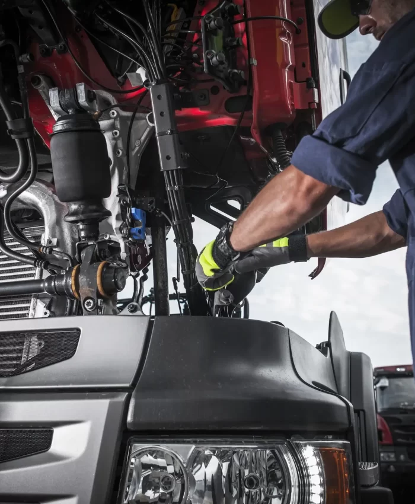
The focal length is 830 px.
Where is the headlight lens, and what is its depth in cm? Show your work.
Position in the image: (237, 472)
Edge pixels: (123, 474), (351, 472)
Size in the image = sqrt((351 - 123)^2 + (474 - 472)^2) = 228 px
Actual size: about 45.1 cm
Depth = focal length * actual size / size in the image = 830 * 45.1 / 228 = 164.2 cm
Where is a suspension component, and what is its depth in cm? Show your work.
Position in the image: (81, 171)
Edge pixels: (73, 114), (91, 239)
Size in the image = sqrt((91 - 73)^2 + (239 - 114)^2) = 126 px
Actual size: about 34.5 cm
Depth = focal length * actual size / size in the image = 830 * 34.5 / 126 = 227.3 cm
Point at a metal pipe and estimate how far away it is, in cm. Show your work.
Position in the image: (159, 267)
Edge pixels: (157, 217), (163, 314)
Size in the image = sqrt((163 - 157)^2 + (314 - 217)^2) = 97 px
Actual size: about 31.0 cm
Depth = focal length * actual size / size in the image = 830 * 31.0 / 97 = 265.3 cm
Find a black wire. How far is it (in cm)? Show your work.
Position in the image: (130, 134)
Edge pixels: (127, 184), (144, 92)
Size in the image = sqrt((144 - 127)^2 + (184 - 92)^2) = 94 px
Actual size: about 27.5 cm
Depth = focal length * actual size / size in the image = 830 * 27.5 / 94 = 242.8 cm
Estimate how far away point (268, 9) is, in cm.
233.8
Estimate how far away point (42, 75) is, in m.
2.485
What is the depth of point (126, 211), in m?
2.380
